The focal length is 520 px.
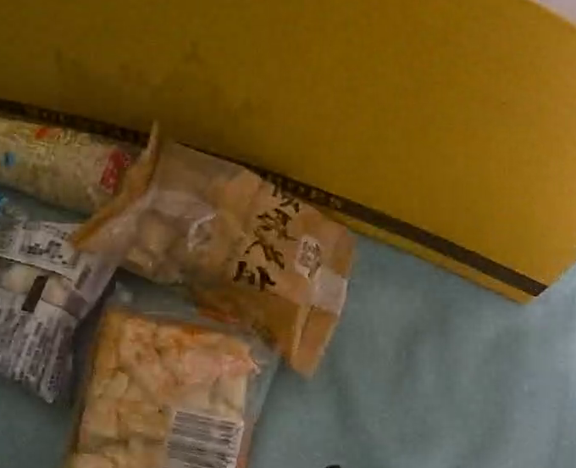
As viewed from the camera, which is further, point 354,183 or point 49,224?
point 354,183

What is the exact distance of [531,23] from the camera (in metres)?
0.116

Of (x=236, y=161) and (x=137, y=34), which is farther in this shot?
(x=236, y=161)

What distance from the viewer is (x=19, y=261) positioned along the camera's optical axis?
6.36 inches

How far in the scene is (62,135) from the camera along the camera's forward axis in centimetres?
19.2

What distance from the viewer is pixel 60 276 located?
15.9cm

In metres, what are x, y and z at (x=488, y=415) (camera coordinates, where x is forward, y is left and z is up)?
(0.177, -0.078, -0.062)

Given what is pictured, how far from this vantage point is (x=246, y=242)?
165 mm

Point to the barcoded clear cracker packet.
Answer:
(154, 450)

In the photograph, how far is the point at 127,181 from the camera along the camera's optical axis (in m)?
0.170

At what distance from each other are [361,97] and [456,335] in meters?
0.096

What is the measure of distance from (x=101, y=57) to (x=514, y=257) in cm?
16.7

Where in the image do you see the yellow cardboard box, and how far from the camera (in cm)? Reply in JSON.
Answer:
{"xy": [255, 69], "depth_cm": 16.2}

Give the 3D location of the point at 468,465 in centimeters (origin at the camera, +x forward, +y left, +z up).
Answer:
(16.6, -6.8, -7.7)

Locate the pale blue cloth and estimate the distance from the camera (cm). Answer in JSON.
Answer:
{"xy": [466, 399], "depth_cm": 17.9}

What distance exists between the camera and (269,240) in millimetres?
169

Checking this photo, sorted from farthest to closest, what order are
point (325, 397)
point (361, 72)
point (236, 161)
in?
point (236, 161) > point (325, 397) > point (361, 72)

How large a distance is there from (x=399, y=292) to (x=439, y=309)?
0.058ft

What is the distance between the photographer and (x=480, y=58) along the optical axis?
0.131 meters

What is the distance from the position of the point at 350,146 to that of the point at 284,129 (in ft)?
0.076
